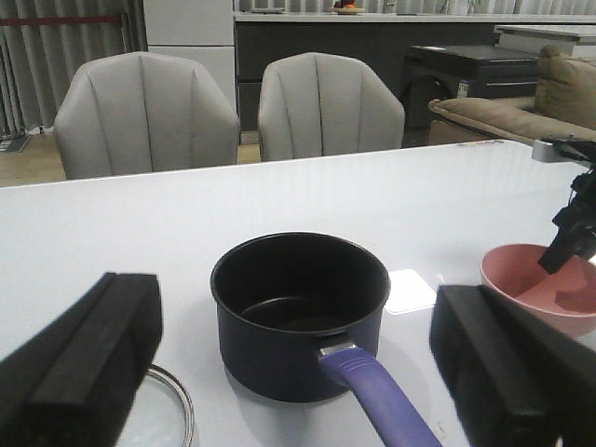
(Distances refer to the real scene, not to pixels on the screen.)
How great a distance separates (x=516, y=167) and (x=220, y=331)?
2.679 feet

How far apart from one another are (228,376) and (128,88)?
1.070 m

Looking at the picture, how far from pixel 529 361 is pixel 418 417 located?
0.757 feet

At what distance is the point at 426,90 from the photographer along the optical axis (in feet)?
7.388

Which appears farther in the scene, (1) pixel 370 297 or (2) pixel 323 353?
(1) pixel 370 297

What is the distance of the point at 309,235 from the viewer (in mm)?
502

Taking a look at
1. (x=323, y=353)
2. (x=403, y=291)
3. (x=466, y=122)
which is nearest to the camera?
(x=323, y=353)

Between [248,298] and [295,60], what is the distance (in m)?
1.078

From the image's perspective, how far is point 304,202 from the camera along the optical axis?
804 mm

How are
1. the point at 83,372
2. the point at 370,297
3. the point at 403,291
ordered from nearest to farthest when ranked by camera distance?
the point at 83,372
the point at 370,297
the point at 403,291

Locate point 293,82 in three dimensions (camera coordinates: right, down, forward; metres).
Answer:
(-0.016, -0.370, 1.406)

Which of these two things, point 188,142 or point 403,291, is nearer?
point 403,291

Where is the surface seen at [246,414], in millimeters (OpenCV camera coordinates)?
(-45, 183, 396)

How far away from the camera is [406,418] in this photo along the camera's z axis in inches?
10.96

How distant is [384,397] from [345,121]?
1233 mm

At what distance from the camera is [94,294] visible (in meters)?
0.092

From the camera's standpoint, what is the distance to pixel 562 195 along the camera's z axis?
2.834 ft

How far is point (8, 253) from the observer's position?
62.6cm

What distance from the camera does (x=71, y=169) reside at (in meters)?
1.196

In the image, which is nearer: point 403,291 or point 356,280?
point 356,280

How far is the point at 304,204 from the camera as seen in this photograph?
796 millimetres

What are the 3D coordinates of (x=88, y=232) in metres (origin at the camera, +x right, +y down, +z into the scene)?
(-0.314, 0.044, 0.686)

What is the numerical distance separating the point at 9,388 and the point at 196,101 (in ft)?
4.301
